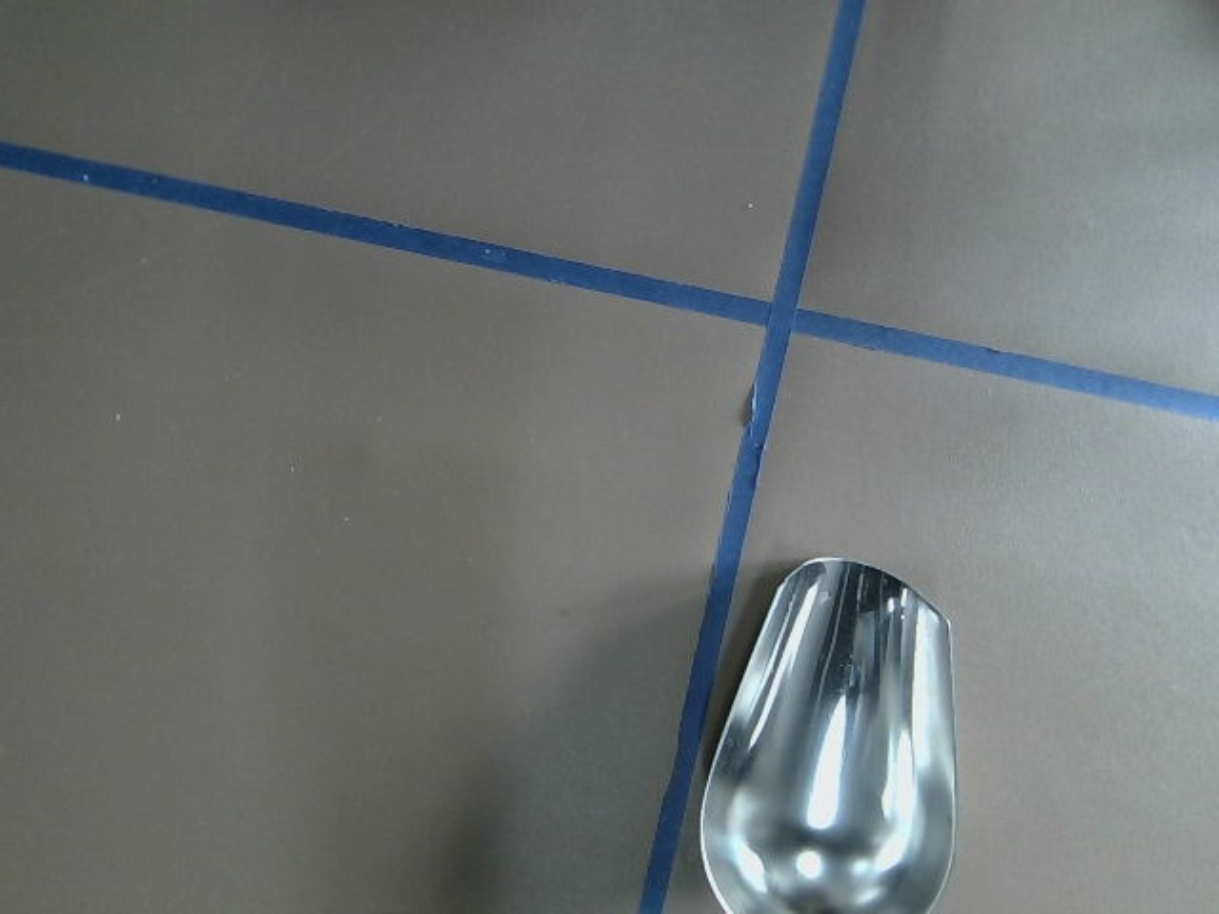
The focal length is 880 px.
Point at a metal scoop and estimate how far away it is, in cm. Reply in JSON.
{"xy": [831, 785], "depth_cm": 35.1}
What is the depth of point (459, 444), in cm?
36.1
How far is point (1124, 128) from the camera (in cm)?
35.7
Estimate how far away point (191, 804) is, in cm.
36.8
